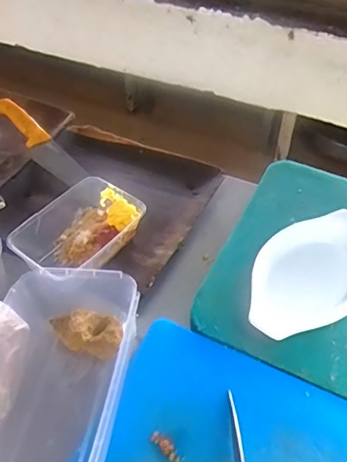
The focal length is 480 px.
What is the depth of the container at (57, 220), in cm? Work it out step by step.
Endpoints: (31, 268), (132, 195)
True size ≈ 17.7 cm
Size in the image = √((132 - 31)² + (268 - 195)²) = 125 px
Depth = focal length × true size / size in the image = 480 × 17.7 / 125 = 68.0 cm
